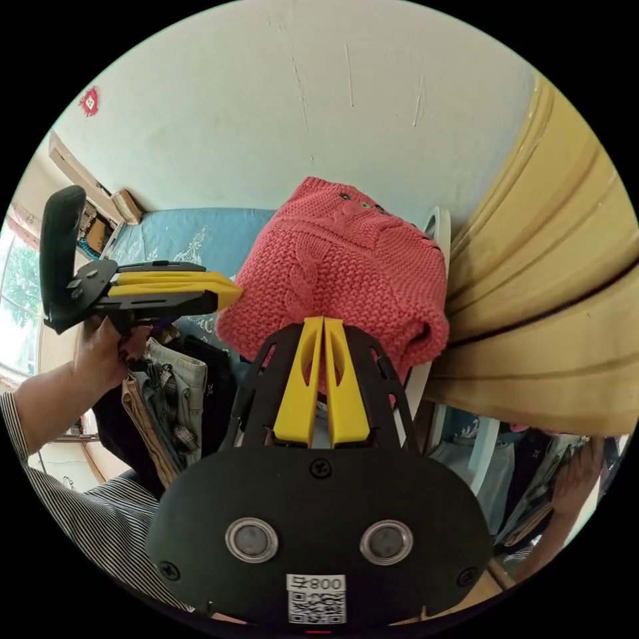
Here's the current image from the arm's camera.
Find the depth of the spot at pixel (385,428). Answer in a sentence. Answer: From the look of it, the spot at pixel (385,428) is 0.060 m from the camera.
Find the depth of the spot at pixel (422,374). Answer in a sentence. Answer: From the look of it, the spot at pixel (422,374) is 0.231 m from the camera.
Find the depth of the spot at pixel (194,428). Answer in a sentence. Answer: From the look of it, the spot at pixel (194,428) is 0.323 m from the camera.
